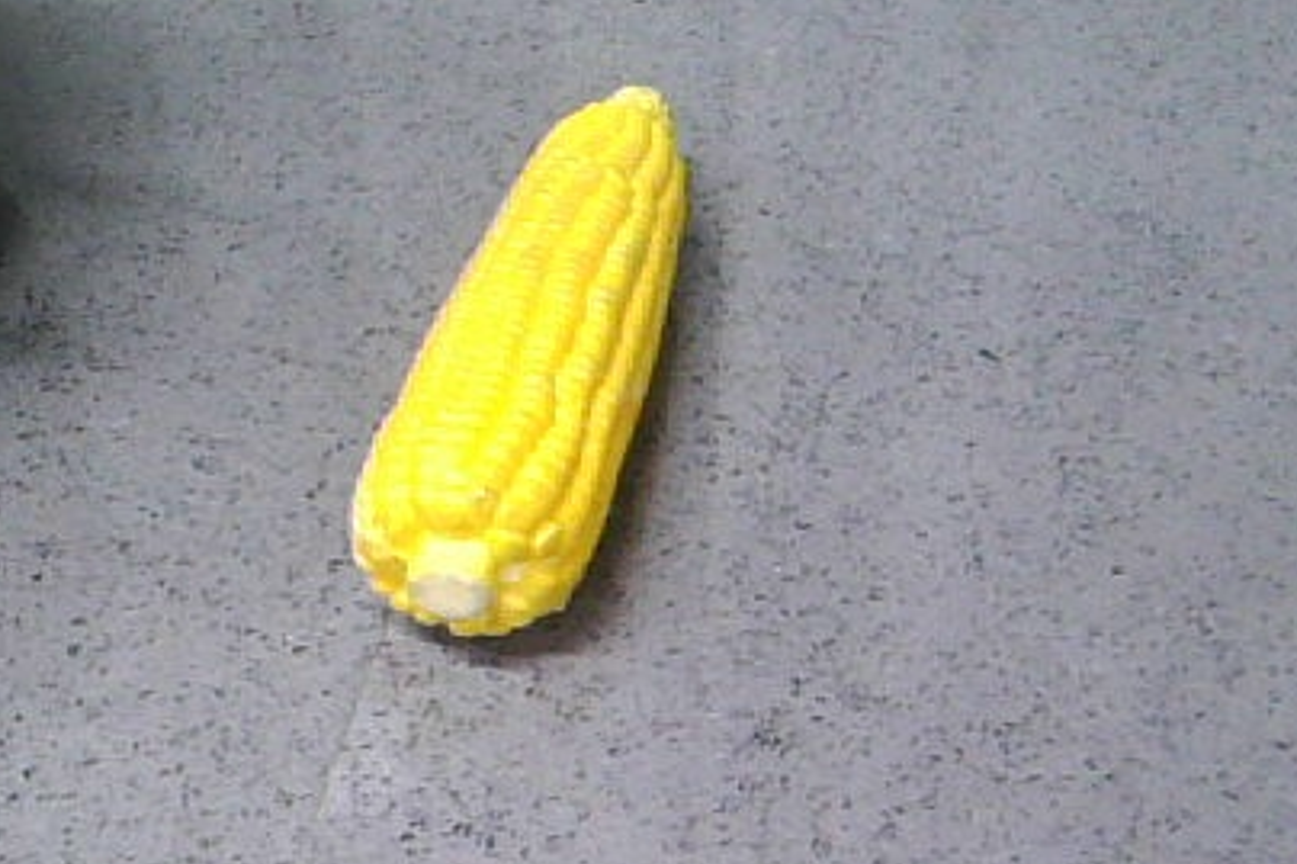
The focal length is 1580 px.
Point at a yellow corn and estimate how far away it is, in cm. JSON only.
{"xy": [483, 496], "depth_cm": 30.5}
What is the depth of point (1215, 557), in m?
0.359
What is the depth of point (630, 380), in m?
0.346
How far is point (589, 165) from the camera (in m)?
0.377
